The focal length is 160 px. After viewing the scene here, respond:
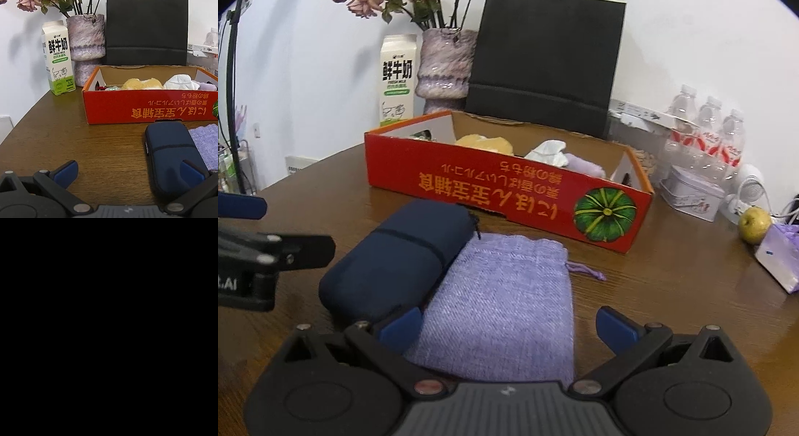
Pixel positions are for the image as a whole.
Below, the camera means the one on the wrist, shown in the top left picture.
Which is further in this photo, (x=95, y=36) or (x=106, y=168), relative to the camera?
(x=95, y=36)

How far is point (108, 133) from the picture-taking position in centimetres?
29.0

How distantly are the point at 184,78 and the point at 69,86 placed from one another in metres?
0.348

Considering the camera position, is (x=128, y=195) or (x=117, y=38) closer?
(x=128, y=195)

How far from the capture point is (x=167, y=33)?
1.422ft

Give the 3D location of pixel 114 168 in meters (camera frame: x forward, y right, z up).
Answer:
(0.214, 0.006, -0.083)

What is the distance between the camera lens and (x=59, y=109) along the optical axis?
401 millimetres

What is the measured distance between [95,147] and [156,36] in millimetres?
382

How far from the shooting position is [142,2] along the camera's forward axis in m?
0.404

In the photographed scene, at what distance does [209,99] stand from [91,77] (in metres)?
0.263

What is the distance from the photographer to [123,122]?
0.312 metres

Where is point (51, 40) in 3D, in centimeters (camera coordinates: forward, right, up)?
(42.2, -17.6, 20.6)

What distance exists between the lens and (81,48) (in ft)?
1.534

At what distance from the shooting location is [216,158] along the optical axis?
194 millimetres

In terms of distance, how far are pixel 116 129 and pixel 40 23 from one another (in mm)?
558

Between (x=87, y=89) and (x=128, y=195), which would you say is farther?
(x=87, y=89)

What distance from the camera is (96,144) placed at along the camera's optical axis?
0.265 meters
